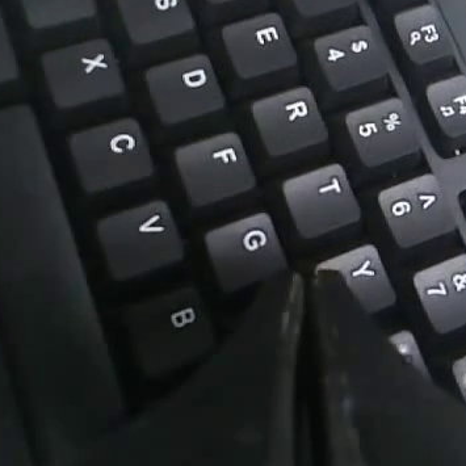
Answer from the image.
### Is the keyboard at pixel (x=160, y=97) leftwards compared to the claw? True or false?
true

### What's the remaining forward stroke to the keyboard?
3.3 cm

